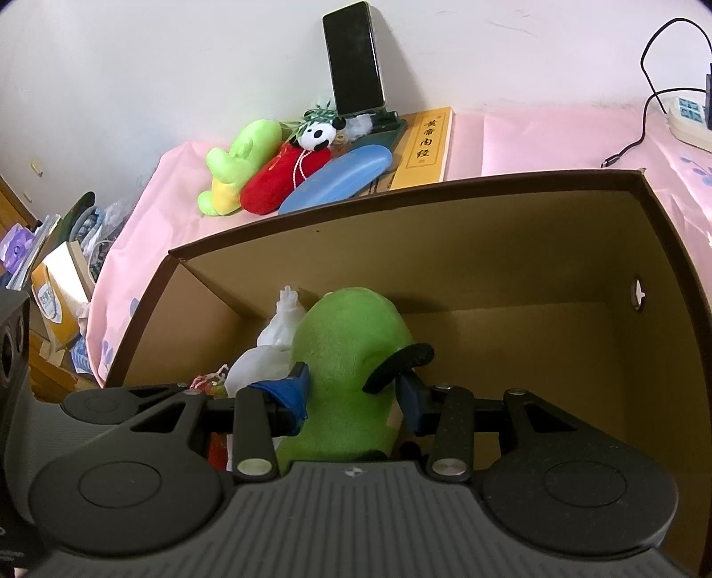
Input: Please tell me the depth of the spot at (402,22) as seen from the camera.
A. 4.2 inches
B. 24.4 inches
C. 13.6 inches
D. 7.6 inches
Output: C
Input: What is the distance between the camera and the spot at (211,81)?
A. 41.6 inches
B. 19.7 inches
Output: B
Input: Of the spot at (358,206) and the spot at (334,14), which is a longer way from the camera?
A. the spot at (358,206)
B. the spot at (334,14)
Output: B
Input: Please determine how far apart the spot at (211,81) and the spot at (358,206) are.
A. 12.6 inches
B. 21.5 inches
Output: B
